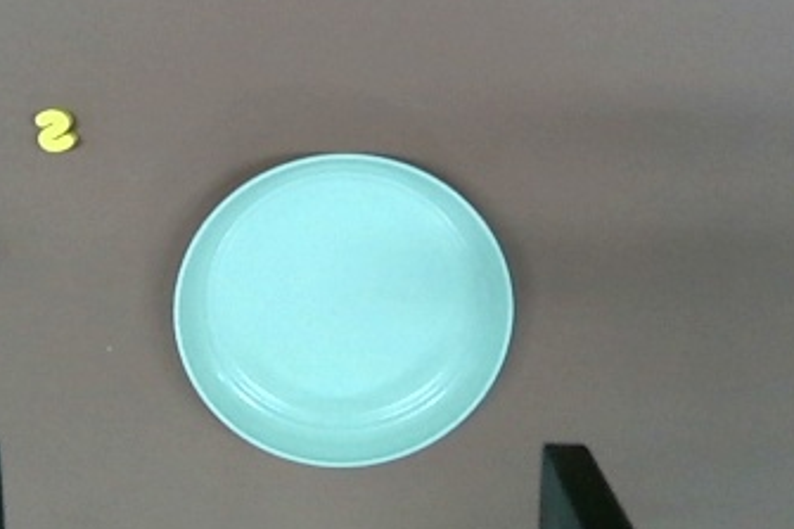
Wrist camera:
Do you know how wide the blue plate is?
Measured across, the blue plate comes to 19.7 cm.
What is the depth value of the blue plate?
Relative to the camera, the blue plate sits at a depth of 55.6 cm.
